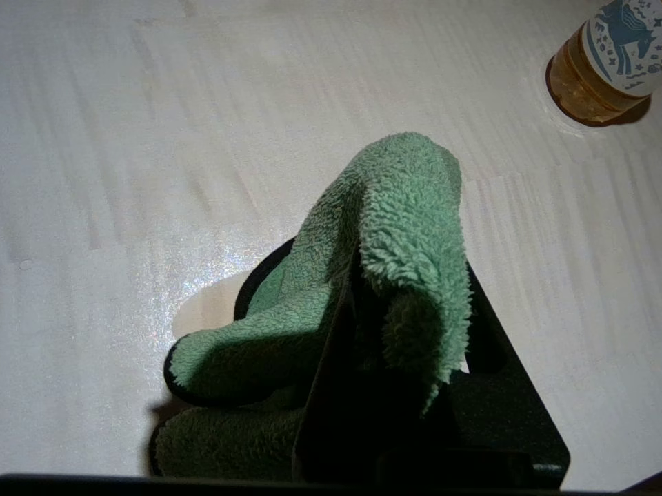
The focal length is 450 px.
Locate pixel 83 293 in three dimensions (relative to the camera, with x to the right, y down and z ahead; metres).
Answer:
(-0.116, 0.021, 0.219)

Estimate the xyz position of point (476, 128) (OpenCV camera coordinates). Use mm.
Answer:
(95, -78, 286)

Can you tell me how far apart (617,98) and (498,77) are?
0.078 meters

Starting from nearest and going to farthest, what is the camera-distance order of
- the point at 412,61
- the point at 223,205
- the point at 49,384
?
the point at 49,384
the point at 223,205
the point at 412,61

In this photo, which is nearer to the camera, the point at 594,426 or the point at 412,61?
the point at 594,426

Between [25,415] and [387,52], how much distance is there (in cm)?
27.6

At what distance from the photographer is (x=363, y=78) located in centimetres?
28.0

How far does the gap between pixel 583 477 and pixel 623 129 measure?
23.9 cm

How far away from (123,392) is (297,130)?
0.162 metres

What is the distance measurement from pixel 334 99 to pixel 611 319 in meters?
0.222

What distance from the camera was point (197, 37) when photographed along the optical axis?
266 mm

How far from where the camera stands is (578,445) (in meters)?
0.243

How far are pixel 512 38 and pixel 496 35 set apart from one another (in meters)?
0.013

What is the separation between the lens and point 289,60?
10.75 inches

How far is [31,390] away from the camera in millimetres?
204

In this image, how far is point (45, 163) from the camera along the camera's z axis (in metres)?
0.232

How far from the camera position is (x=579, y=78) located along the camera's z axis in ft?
0.919

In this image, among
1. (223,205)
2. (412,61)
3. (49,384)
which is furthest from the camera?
(412,61)

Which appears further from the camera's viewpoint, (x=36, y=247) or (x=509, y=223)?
(x=509, y=223)

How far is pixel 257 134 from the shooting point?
0.256 metres

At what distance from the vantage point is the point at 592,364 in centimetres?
25.8

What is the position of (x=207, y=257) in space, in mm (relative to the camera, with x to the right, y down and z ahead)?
(-62, 5, 233)
